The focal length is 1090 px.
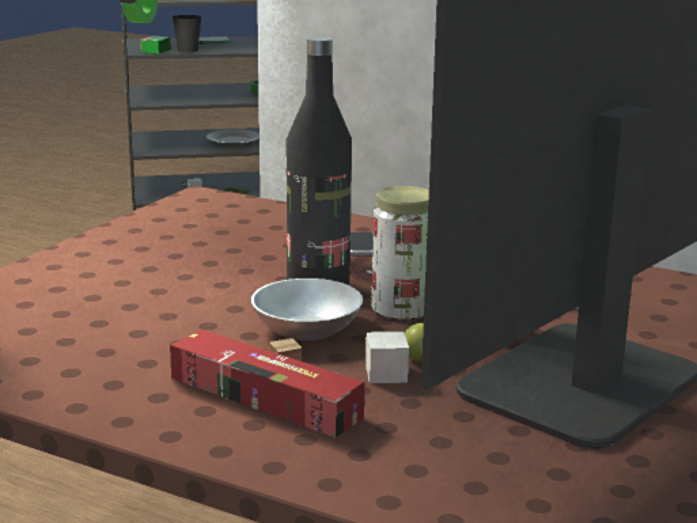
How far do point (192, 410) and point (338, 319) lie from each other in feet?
0.648

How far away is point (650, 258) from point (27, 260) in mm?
770

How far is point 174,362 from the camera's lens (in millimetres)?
1075

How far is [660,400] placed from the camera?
1038 millimetres

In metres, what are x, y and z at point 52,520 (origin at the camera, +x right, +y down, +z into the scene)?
(-0.514, 0.450, 1.892)

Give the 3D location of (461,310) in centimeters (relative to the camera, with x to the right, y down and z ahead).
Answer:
(9.1, 4.0, 88.0)

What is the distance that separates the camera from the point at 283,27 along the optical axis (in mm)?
1795

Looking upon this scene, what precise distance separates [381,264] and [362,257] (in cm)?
21.0

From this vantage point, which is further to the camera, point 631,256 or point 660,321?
point 660,321

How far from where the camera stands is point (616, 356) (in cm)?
106.4

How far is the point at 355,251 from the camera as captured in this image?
1417 millimetres

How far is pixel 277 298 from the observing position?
1.227 m

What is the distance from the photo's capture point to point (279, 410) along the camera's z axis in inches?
39.83

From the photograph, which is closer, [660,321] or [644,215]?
[644,215]

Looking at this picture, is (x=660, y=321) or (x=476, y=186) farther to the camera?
(x=660, y=321)

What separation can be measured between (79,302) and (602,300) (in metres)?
0.605

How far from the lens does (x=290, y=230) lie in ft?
4.167

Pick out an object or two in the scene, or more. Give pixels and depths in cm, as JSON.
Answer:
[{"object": "box", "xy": [269, 382], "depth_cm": 100.8}, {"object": "jar", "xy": [400, 253], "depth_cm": 119.3}, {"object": "block", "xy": [387, 357], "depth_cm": 107.5}]
